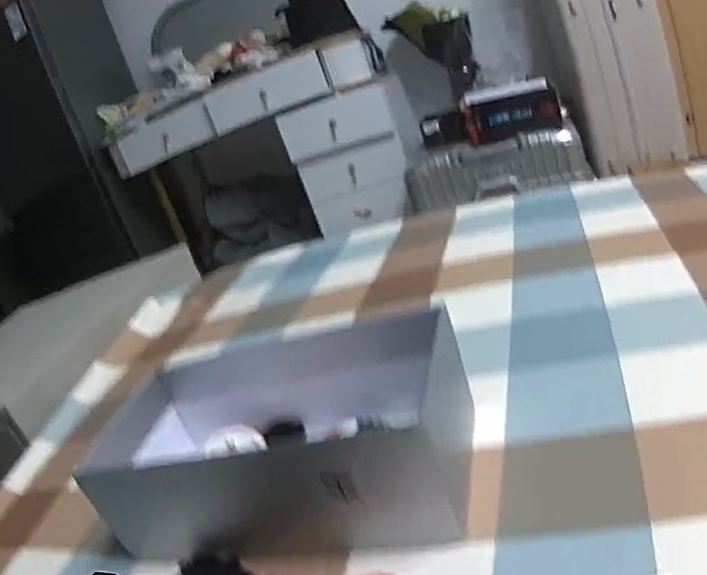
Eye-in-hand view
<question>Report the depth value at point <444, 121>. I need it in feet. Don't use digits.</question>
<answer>five feet</answer>
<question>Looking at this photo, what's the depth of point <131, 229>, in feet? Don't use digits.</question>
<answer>seven feet</answer>
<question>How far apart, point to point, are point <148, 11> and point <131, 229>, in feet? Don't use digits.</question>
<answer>three feet</answer>
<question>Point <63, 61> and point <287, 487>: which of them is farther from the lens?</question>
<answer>point <63, 61></answer>
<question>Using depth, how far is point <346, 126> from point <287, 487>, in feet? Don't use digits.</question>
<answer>five feet</answer>
